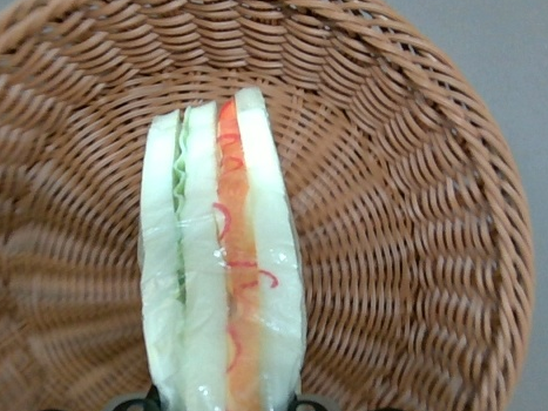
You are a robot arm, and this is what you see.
For pixel (x=405, y=200) and the sandwich at (x=224, y=291), which is farther from the camera? Pixel (x=405, y=200).
What's the camera depth reading for pixel (x=136, y=143) in inches? 9.1 inches.
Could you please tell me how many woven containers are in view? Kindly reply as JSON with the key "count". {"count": 1}
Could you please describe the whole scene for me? The view looks down into a round brown woven container on a plain grey surface. Inside it is a food item in clear wrapping, with pale layers and green and orange-red fillings. Two dark gripper tips can be seen at the bottom edge of the picture.
Pixel (x=481, y=219) — depth in inches? 8.0 inches.
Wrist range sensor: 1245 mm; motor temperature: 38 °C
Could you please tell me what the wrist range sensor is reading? It reads 1245 mm.
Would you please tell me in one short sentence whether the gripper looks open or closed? The gripper looks open, with its two dark tips spaced apart at the bottom edge.
The basket at (x=400, y=235) — depth in inches? 9.4 inches.
